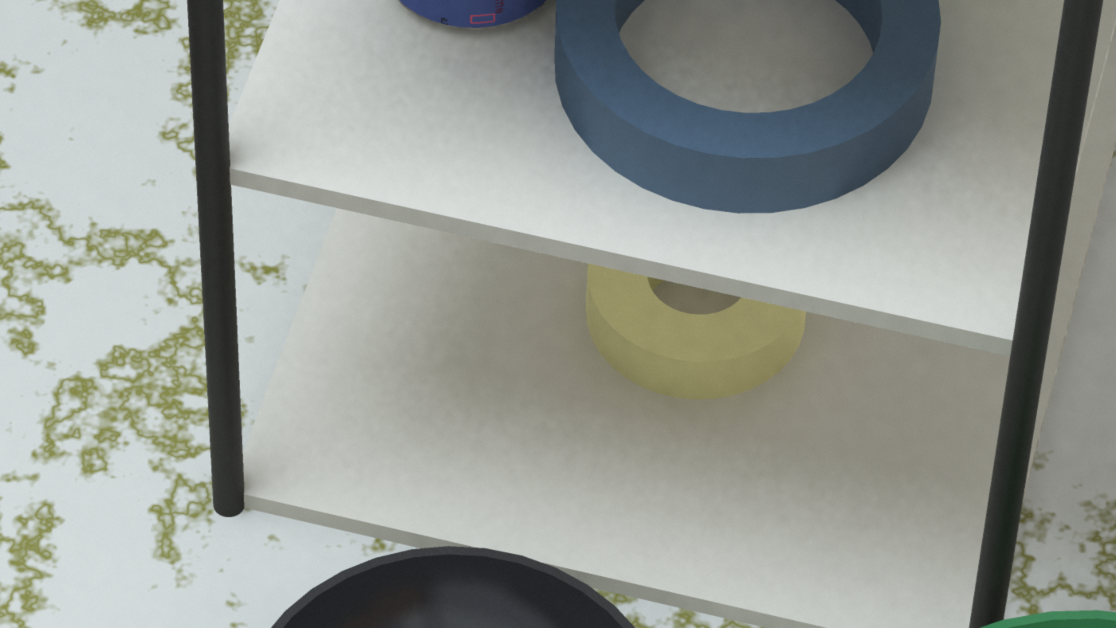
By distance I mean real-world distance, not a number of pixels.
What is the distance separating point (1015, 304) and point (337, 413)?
0.26 metres

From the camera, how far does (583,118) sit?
141.5 cm

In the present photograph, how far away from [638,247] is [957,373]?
0.665 feet

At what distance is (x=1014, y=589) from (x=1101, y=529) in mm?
36

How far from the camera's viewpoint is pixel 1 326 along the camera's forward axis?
5.187 ft

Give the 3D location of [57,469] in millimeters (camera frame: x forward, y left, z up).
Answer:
(1546, 154, -48)

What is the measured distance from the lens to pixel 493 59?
56.71 inches

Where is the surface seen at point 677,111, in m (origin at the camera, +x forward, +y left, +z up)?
(1.398, -0.033, 0.057)

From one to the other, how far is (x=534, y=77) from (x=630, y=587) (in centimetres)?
17.4

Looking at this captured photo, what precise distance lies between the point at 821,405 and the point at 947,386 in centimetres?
4.0

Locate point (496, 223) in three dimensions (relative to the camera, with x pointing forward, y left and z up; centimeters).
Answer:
(140.2, 1.7, 2.5)

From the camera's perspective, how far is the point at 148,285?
1593mm

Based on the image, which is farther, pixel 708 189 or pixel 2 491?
pixel 2 491

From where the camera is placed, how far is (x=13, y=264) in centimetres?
159.7

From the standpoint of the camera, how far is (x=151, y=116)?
1.64 meters

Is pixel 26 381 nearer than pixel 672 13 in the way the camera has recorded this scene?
No

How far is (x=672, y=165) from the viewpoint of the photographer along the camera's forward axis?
1398 mm

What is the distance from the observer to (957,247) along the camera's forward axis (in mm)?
1401

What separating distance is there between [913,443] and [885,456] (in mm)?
10

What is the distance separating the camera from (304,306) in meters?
1.58

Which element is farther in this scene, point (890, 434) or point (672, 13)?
point (890, 434)
